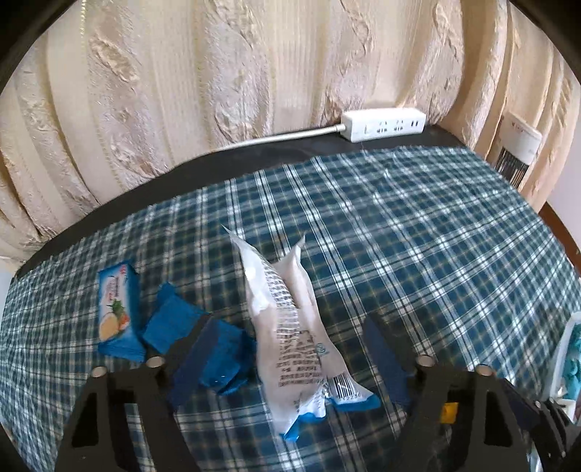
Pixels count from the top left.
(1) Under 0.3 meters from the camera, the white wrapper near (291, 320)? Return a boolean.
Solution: true
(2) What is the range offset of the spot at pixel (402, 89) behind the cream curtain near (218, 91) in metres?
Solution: about 0.057 meters
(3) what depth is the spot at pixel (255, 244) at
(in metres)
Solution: about 0.205 meters
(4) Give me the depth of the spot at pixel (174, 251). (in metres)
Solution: about 0.208 meters
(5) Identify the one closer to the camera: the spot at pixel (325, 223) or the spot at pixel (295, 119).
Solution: the spot at pixel (325, 223)
